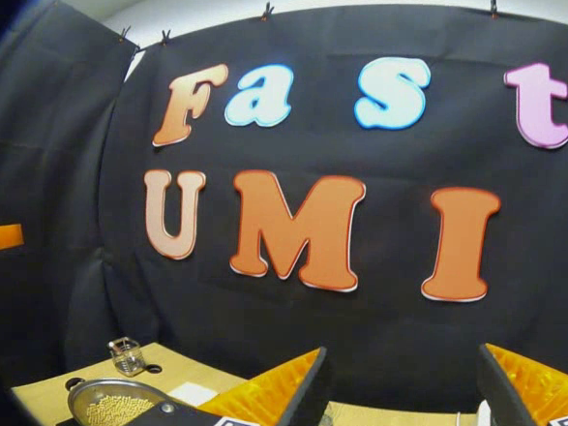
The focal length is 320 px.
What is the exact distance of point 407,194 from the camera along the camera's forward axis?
0.62 m

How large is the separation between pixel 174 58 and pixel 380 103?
816 mm

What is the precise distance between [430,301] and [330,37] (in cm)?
80.3

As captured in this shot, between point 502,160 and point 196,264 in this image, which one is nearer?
point 502,160

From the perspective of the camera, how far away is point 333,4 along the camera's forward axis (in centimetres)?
76.6

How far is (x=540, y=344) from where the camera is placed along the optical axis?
46.6 centimetres

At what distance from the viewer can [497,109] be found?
525 mm

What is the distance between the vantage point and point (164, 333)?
3.178ft

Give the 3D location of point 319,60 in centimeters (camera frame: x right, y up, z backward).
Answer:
(6.0, 44.7, -72.0)

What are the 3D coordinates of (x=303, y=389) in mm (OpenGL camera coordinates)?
(1, -75, -100)

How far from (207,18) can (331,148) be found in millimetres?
914

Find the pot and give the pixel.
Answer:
(110, 408)

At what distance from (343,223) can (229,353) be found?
559mm

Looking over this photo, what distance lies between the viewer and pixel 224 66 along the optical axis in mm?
847

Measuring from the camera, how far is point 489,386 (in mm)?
88

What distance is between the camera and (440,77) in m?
0.58

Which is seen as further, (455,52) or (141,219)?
(141,219)

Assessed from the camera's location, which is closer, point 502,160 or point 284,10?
point 502,160

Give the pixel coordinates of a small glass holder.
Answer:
(126, 355)
